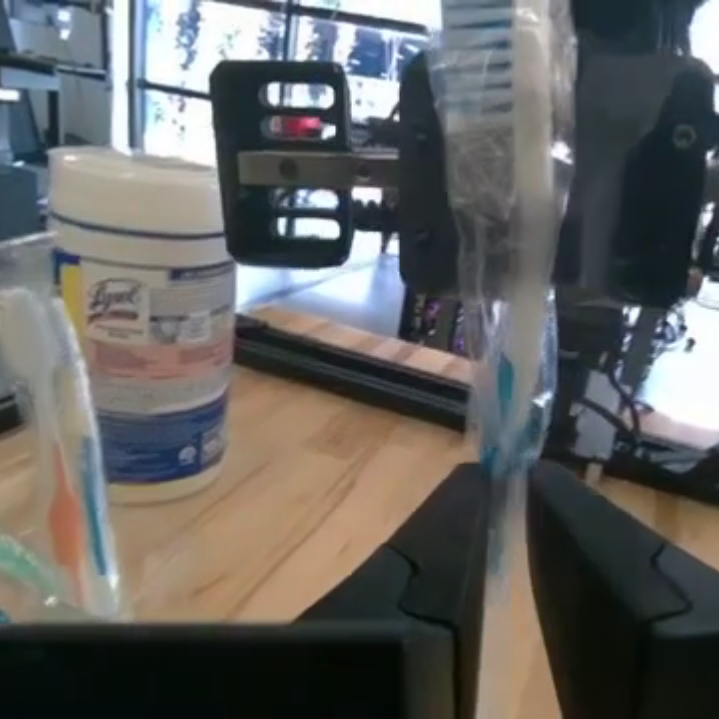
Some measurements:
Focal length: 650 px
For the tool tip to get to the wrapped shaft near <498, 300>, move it 0 cm left, 3 cm up and 0 cm forward.
